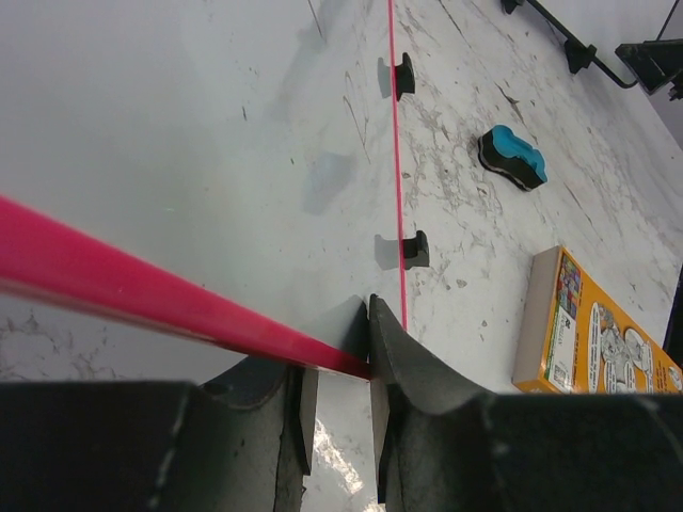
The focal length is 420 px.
1. Looking at this photo, is the spot at pixel (237, 389) farther from the camera than the spot at pixel (68, 319)?
No.
2. Judge whether the spot at pixel (417, 201) lies more than 14 cm away from the camera.
Yes.
3. Find which of the spot at pixel (494, 447) and the spot at pixel (656, 67) lies farther from the camera.
The spot at pixel (656, 67).
4. From the camera, how far is the spot at pixel (1, 328)?
Around 15.6 cm.
5. Can you tell how far the spot at pixel (619, 363) is from the camera?
Around 34.5 cm.
